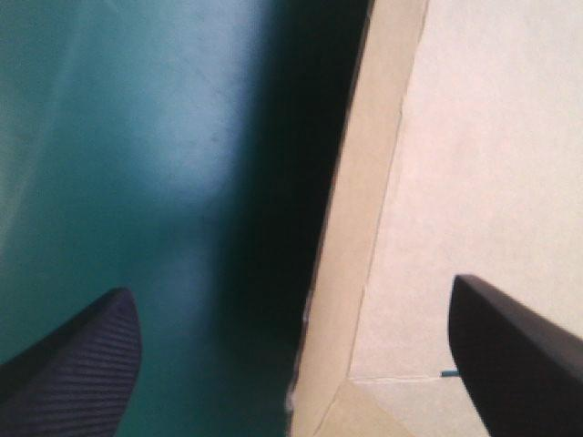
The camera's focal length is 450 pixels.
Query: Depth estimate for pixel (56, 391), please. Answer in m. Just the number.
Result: 0.081
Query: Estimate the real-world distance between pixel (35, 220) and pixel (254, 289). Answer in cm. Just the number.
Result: 10.1
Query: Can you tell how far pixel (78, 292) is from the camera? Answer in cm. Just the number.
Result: 19.6
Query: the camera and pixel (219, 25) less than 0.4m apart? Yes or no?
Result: yes
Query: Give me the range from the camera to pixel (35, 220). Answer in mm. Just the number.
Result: 187
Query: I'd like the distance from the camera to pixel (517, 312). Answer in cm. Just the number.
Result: 9.5
